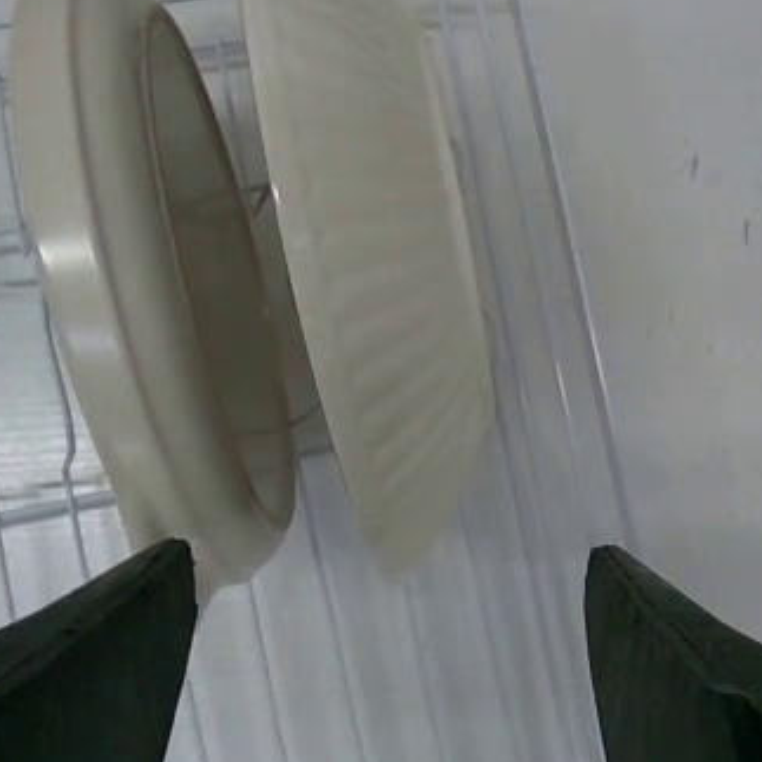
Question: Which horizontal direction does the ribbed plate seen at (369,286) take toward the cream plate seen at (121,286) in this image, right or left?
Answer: left

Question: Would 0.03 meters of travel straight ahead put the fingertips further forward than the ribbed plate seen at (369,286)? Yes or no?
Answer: No

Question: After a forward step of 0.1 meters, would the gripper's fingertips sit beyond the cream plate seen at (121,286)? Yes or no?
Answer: Yes

